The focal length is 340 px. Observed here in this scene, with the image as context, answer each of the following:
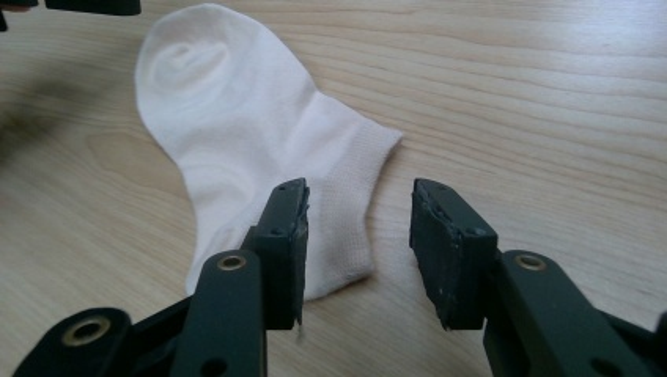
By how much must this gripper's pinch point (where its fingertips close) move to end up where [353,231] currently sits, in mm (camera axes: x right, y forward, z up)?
(-2, 10, -9)

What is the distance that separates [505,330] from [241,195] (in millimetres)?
107

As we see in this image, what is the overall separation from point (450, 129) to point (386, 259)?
0.197 ft

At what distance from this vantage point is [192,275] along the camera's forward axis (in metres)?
0.128

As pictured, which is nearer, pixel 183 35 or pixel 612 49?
pixel 612 49

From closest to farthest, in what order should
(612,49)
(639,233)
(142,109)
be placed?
(639,233) < (612,49) < (142,109)

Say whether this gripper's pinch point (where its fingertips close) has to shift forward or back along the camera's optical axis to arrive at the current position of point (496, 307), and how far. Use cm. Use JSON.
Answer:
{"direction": "back", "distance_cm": 4.3}

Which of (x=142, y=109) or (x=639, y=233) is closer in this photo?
(x=639, y=233)

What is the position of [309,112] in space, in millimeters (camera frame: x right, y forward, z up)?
(-11, 153, 34)

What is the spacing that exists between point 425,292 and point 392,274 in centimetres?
1.2

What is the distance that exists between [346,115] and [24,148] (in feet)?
0.661

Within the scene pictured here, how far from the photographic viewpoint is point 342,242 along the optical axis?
0.121 m

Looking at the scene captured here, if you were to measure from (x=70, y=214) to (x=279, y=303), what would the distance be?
152mm

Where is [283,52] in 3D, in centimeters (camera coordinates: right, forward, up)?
(-2.3, 16.4, 6.5)

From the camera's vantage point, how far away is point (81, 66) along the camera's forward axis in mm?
239

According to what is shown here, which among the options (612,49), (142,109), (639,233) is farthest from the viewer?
(142,109)

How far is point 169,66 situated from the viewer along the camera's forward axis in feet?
0.664

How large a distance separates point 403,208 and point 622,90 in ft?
0.310

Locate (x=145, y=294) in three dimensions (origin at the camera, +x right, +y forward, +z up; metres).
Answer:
(-0.075, 0.135, -0.042)

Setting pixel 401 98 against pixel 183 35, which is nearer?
pixel 401 98

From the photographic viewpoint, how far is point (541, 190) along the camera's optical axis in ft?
0.384

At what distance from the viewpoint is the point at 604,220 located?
0.108 meters

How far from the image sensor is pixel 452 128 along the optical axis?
0.138 meters

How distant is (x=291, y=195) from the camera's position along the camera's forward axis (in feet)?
0.289

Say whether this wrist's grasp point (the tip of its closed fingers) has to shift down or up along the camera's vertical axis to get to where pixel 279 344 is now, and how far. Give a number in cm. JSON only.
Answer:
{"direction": "down", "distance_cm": 4.6}

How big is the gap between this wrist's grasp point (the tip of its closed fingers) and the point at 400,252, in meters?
0.022

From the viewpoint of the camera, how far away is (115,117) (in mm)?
198
